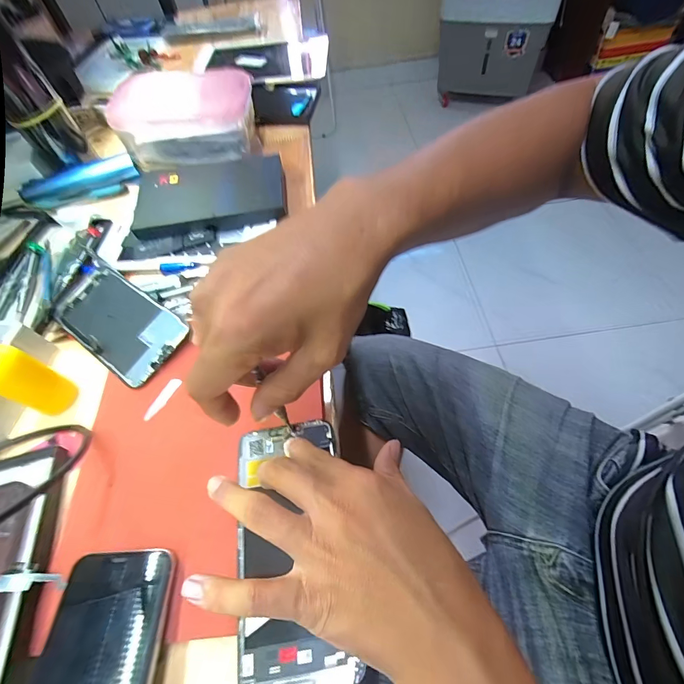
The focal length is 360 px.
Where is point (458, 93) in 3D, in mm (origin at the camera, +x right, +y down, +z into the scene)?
(515, -1100, 1581)

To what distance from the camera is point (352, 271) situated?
17.4 cm

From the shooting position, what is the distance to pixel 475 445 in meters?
0.44

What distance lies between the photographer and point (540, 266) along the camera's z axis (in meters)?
1.07

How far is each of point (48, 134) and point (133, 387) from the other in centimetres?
38.7

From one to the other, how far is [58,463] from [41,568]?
80 mm

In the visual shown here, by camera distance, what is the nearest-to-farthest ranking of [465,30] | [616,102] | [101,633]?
[101,633] → [616,102] → [465,30]

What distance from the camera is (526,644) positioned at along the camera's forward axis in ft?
1.01

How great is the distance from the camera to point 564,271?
1.07 m

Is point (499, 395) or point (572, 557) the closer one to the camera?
point (572, 557)

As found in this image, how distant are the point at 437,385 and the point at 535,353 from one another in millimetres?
733

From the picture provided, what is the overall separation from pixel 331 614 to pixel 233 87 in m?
0.57

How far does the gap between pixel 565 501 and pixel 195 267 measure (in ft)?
1.49

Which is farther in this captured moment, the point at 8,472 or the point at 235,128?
the point at 235,128

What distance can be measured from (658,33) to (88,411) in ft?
6.80

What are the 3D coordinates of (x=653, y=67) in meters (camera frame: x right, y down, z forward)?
(0.198, -0.174, 0.227)

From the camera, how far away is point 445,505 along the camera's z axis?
81.5cm

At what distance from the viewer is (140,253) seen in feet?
1.33

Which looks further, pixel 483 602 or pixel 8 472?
pixel 8 472

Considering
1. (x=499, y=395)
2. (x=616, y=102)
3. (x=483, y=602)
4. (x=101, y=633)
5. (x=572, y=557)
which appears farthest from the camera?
(x=499, y=395)

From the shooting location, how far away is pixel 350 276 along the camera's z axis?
0.571 ft

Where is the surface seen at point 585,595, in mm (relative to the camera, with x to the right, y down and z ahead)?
(210, 220, 309)

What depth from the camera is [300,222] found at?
18.1 cm
